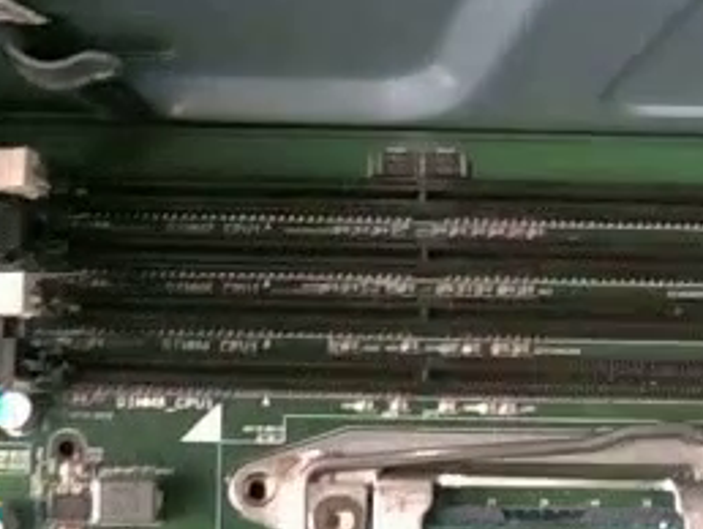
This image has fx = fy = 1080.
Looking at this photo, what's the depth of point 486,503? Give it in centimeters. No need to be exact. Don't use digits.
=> eighteen centimetres
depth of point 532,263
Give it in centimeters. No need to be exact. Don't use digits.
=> nineteen centimetres
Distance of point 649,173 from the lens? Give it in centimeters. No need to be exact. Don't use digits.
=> twenty centimetres
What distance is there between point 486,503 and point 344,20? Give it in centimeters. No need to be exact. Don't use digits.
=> eight centimetres
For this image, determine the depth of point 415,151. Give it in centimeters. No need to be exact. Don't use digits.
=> nineteen centimetres
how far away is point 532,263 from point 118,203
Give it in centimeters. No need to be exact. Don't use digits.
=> seven centimetres
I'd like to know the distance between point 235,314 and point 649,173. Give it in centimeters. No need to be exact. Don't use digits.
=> eight centimetres
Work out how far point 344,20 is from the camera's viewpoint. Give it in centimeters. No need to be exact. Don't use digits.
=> sixteen centimetres
